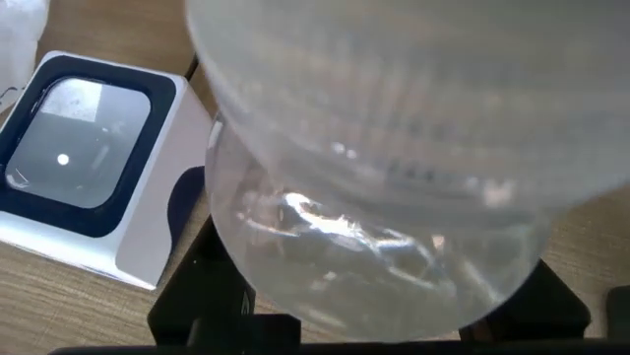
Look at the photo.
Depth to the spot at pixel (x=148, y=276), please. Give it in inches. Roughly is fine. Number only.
7
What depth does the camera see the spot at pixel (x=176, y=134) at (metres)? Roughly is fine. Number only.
0.17
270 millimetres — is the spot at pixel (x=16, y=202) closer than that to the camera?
Yes
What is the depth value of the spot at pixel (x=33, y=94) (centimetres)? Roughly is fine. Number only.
18
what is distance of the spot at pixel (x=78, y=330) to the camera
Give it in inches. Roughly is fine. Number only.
7
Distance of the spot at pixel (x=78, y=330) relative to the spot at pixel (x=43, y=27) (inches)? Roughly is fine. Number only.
8
